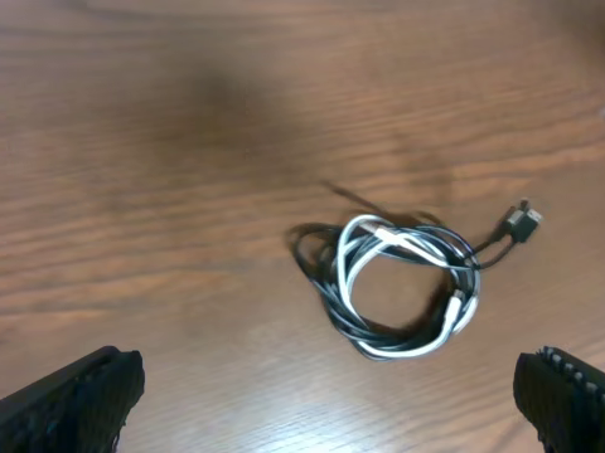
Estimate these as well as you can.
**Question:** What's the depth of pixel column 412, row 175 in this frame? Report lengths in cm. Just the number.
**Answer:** 34

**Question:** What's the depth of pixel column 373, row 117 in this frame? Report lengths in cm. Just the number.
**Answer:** 35

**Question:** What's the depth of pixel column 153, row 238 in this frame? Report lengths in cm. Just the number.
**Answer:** 30

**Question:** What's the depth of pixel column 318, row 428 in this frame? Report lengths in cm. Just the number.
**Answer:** 30

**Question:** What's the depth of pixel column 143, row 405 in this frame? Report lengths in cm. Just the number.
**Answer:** 28

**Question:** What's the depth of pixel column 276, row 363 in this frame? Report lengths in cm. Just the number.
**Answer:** 30

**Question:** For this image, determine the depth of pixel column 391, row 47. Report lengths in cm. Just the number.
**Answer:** 37

